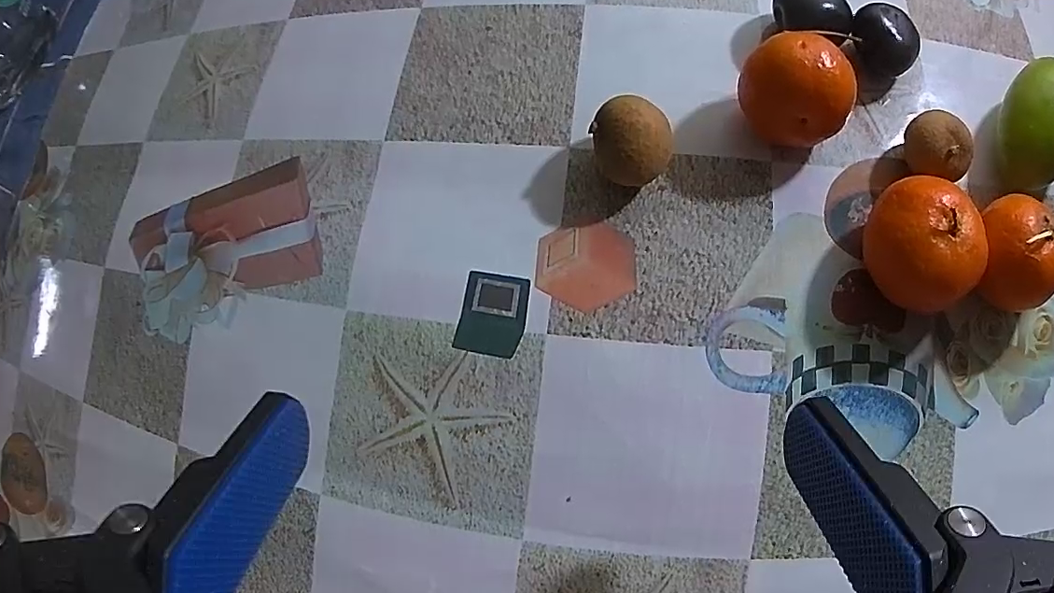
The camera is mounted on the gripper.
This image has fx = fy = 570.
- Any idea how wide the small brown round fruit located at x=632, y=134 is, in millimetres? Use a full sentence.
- From the image, the width of the small brown round fruit located at x=632, y=134 is estimated at 23 mm.
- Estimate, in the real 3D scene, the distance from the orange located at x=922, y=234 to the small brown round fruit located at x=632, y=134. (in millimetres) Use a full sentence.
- From the orange located at x=922, y=234 to the small brown round fruit located at x=632, y=134 it is 87 mm.
